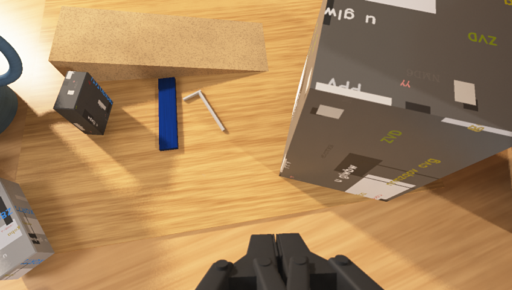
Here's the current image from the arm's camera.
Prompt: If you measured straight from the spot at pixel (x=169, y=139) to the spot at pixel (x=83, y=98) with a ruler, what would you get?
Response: approx. 79 mm

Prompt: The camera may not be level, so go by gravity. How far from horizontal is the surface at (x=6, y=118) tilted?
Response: approx. 90 deg

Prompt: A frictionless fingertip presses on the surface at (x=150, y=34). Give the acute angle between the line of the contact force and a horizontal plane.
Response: approx. 80 deg

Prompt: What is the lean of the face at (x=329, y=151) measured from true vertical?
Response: approx. 0 deg

